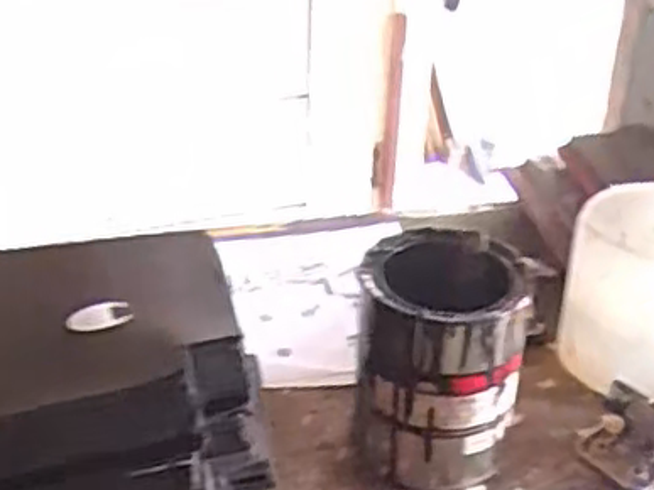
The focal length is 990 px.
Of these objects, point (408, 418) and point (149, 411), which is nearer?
point (149, 411)

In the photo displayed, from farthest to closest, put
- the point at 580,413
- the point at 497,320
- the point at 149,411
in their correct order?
the point at 580,413, the point at 497,320, the point at 149,411

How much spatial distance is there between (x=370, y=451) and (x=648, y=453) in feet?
0.625

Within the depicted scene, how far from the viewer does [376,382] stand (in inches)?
24.81

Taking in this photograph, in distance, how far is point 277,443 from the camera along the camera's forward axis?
2.244ft

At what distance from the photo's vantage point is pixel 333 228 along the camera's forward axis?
94.2 cm

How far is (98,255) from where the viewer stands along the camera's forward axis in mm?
651

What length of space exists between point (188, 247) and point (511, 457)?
266 mm

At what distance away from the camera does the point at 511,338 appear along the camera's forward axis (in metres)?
0.616

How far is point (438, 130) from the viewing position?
7.029 feet

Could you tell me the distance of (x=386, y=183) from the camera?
2.021 meters

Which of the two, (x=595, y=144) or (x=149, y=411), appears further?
(x=595, y=144)

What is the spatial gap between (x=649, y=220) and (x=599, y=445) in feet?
0.536

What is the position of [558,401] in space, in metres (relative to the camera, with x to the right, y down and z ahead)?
(0.173, 0.117, 0.736)

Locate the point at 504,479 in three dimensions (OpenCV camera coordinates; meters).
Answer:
(0.121, 0.160, 0.674)

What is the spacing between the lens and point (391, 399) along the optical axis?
630 mm

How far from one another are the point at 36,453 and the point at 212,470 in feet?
0.315

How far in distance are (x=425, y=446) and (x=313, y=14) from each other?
108.7 centimetres

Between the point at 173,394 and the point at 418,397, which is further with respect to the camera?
the point at 418,397

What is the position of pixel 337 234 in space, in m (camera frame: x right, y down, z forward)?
(0.010, -0.010, 0.937)

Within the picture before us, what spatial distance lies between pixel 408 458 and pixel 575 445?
0.126 meters

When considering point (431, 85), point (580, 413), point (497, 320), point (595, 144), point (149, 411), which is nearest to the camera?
point (149, 411)

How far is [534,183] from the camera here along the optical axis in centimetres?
95.4
